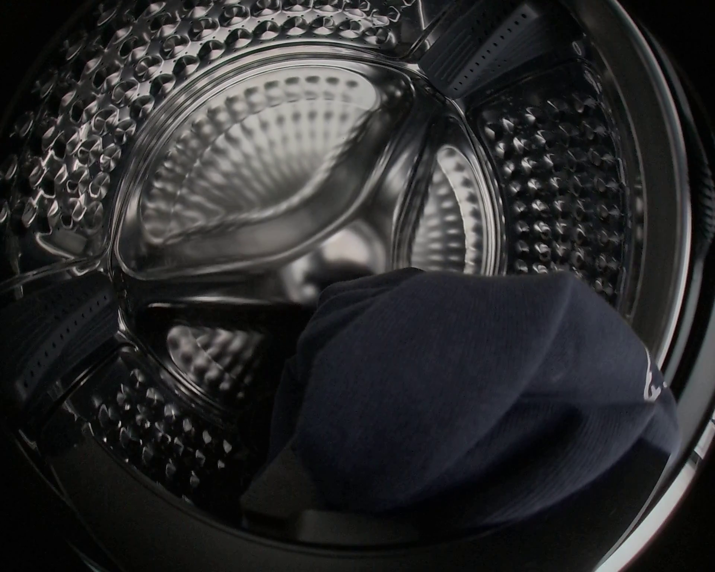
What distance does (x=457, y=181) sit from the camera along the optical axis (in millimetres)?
218

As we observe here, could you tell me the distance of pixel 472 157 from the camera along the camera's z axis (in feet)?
0.681

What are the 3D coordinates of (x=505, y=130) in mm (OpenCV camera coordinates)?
(184, -190, 160)

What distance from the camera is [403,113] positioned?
0.159m

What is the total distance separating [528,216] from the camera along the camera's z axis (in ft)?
0.665

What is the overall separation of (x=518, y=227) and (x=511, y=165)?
0.289 ft

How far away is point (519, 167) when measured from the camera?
0.585 feet

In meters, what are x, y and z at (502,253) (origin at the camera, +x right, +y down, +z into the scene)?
(0.219, -0.047, 0.247)

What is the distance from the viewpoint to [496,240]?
247mm

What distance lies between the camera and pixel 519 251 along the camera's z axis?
0.230m

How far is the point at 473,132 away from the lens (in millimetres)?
188

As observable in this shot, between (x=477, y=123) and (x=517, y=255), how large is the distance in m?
0.193

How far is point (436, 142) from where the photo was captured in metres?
0.189

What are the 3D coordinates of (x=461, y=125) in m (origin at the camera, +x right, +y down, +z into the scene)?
(0.136, -0.205, 0.186)
